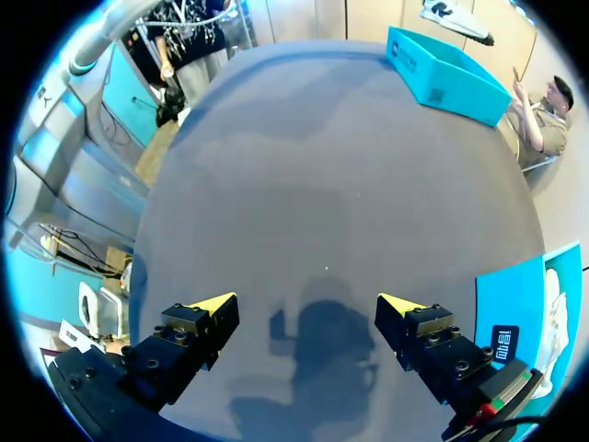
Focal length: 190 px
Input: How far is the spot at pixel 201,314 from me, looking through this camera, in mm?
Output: 69mm.
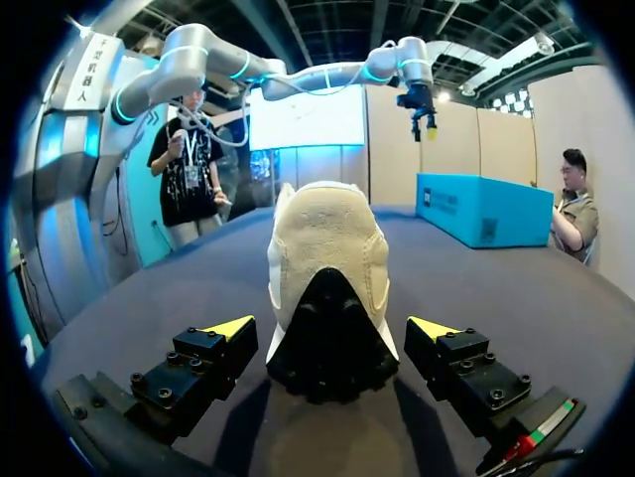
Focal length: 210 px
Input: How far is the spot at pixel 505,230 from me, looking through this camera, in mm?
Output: 325mm.
